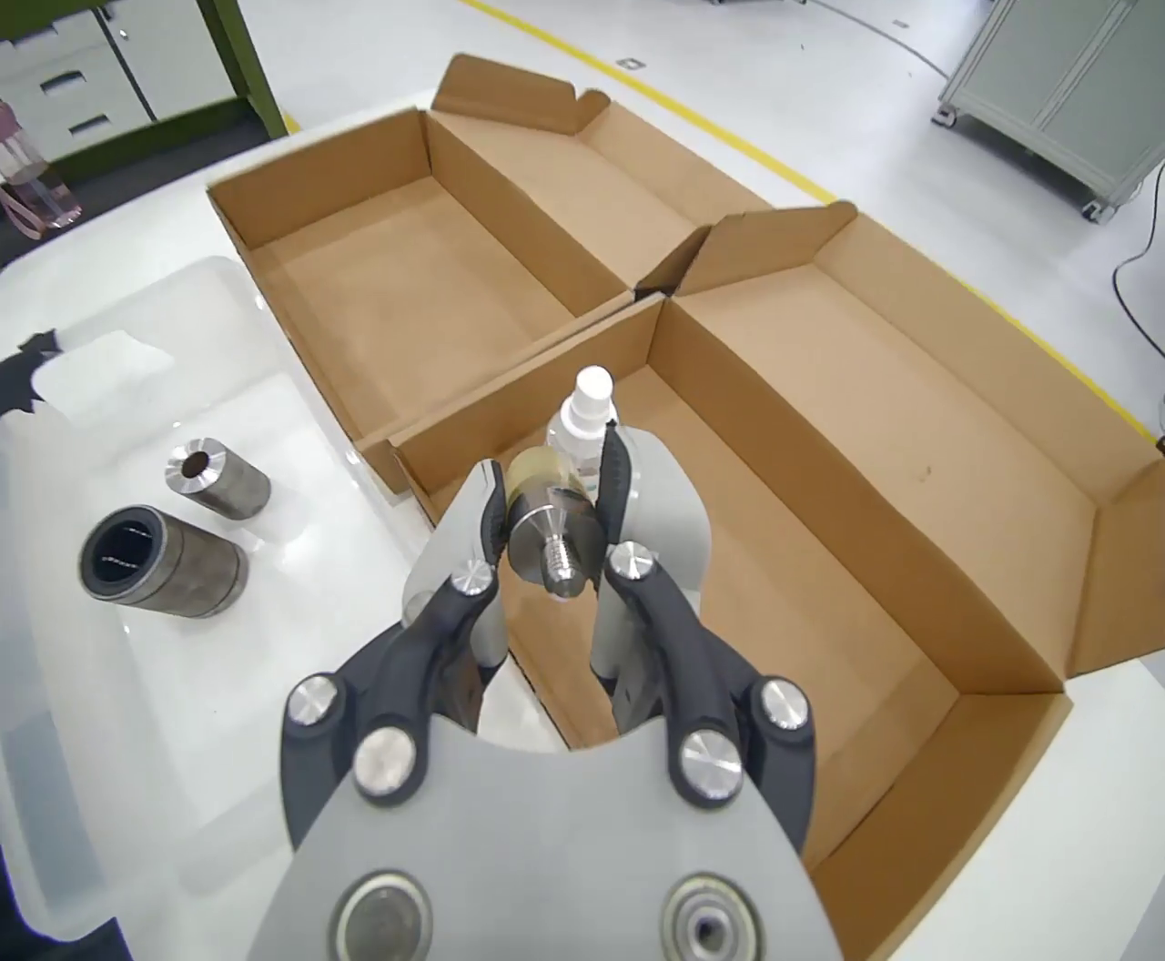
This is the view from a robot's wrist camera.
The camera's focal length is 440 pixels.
1. How wide do my fingers need to spread to hold the smaller steel sleeve? No need to be exact.
Roughly 4 centimetres.
2. Which is further off, the smaller steel sleeve or the small white spray bottle?
The smaller steel sleeve.
3. How far does the small white spray bottle @ (586, 419) sit from the smaller steel sleeve @ (218, 480)? No need to be exact.
Roughly 23 centimetres.
4. I'm trying to tell which is farther from the camera, the dark linear bearing or the small metal fitting.
The dark linear bearing.
